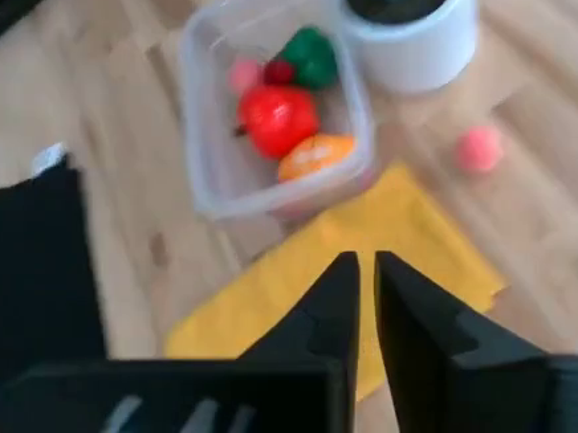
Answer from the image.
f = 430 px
Q1. Judged from the camera's view, is the sentence 'the red pepper seen at (277, 119) is not on the gripper's right' false or true?
A1. true

Q2. Between the round pink toy fruit seen at (477, 146) and the red pepper seen at (277, 119), which would min() with key set to pixel x return, the red pepper seen at (277, 119) or the round pink toy fruit seen at (477, 146)?
A2. the red pepper

Q3. When adding a border on one side to centre the yellow cloth seen at (390, 220), which side gets the border, right or left?
A3. right

Q4. Suppose you trimmed away the left half of the picture. Would most of the yellow cloth seen at (390, 220) remain?
A4. yes

